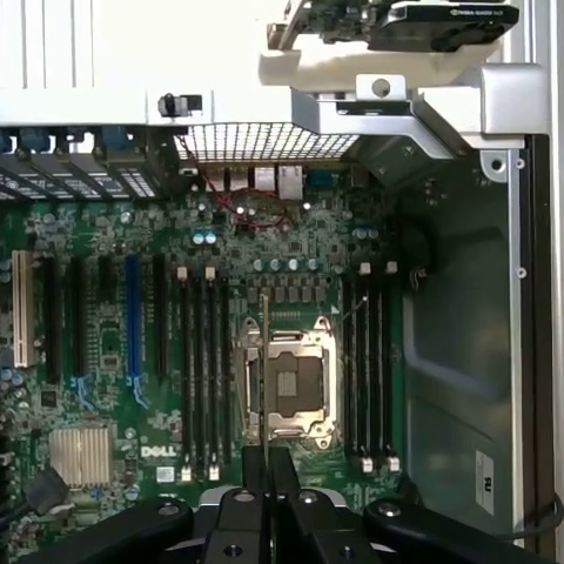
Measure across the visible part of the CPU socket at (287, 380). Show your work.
Physical size ≈ 8.3 cm
Opposite edges: (287, 330), (287, 437)
Size in the image = 437 − 330 = 107 px
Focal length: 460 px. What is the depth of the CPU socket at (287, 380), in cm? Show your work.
Depth = focal length × physical size / size in the image = 460 × 8.3 / 107 = 35.7 cm
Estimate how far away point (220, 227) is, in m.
0.359
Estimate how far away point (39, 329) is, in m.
0.354
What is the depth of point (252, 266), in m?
0.360
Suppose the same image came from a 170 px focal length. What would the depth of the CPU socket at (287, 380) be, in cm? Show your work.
Depth = focal length × physical size / size in the image = 170 × 8.3 / 107 = 13.2 cm
